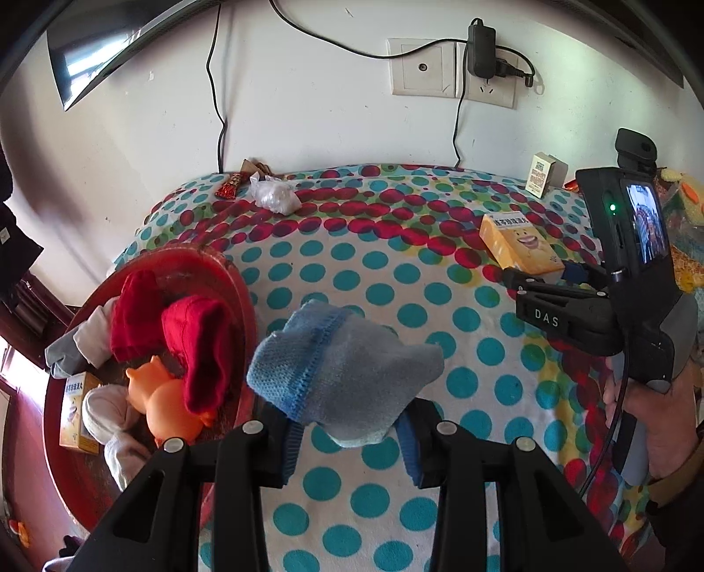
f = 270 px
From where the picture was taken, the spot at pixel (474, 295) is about 0.219 m away.
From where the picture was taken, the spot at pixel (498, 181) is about 0.326 m away.
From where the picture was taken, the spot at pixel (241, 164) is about 0.387 m away.
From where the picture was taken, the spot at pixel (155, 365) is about 0.169 m away.
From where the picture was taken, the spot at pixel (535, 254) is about 0.201 m away.
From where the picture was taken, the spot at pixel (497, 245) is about 0.229 m away.
